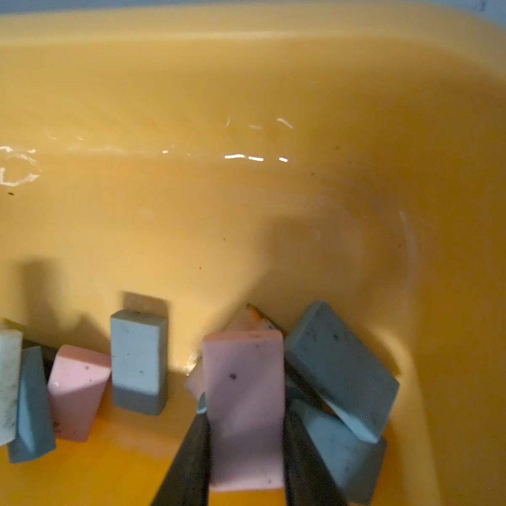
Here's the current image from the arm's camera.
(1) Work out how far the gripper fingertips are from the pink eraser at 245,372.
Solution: 2.2 centimetres away.
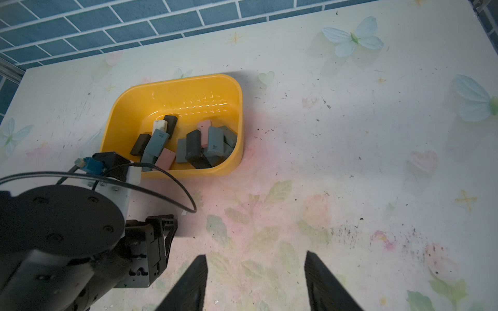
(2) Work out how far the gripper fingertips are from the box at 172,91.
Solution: 33.2 centimetres away.
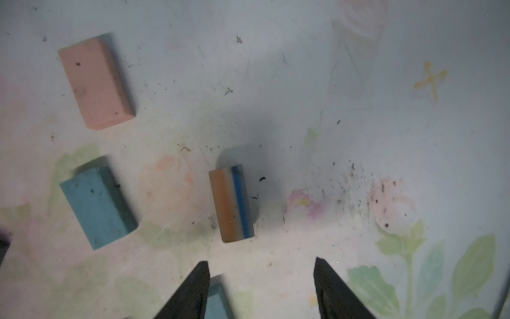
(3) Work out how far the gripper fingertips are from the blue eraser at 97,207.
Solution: 10.5 centimetres away.
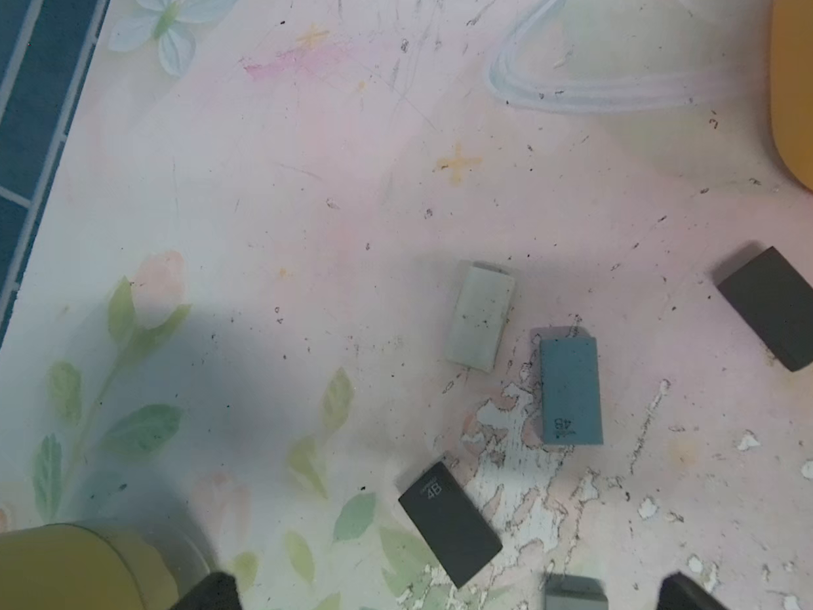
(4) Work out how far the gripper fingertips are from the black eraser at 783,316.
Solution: 16.9 centimetres away.
